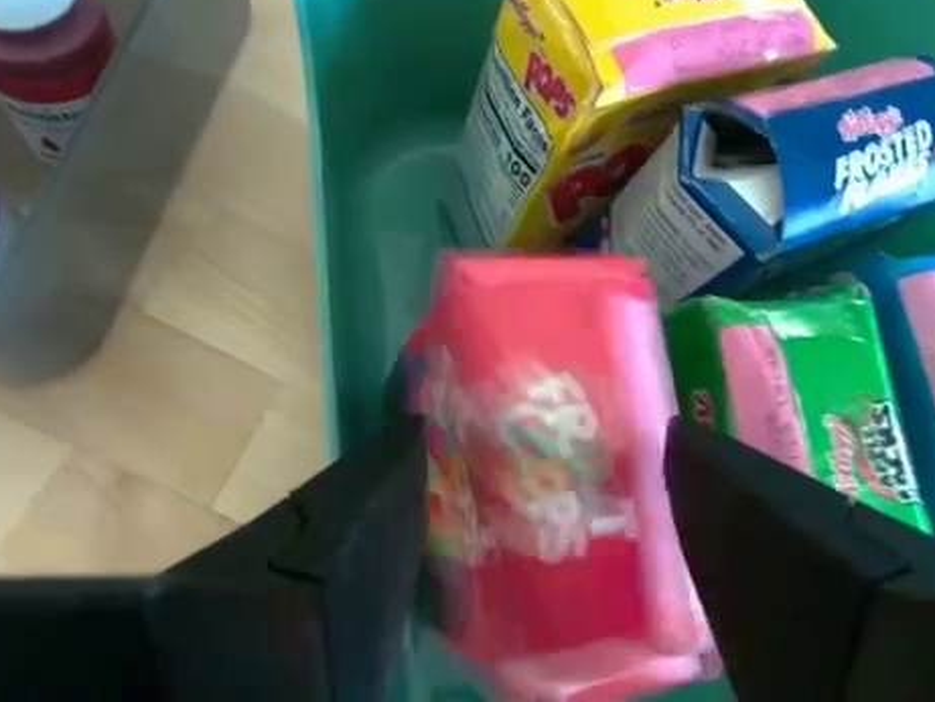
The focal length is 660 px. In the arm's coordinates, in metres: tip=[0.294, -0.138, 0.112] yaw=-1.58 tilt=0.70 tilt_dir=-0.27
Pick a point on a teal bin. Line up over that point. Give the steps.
Teal bin: pixel (398, 25)
Where the gripper would land: (554, 445)
Gap right in the picture ≈ -0.027 m
Gap up in the picture ≈ 0.140 m
Picture right, in the arm's axes = (cos(yaw), sin(yaw)) = (cos(-1.58), sin(-1.58)) = (-0.009, -1.000)
Picture up, in the arm's axes = (-sin(yaw), cos(yaw)) = (1.000, -0.009)
Move = gap right · picture right + gap up · picture up = -0.027 · (-0.009, -1.000) + 0.140 · (1.000, -0.009) = (0.140, 0.026) m
Goal = tip + move = (0.294, -0.138) + (0.140, 0.026) = (0.434, -0.112) m
Distance to move = √(0.140² + 0.026²) = 0.142 m
Lined up already (within 0.02 m)? 0.142 ≥ 0.02, so no
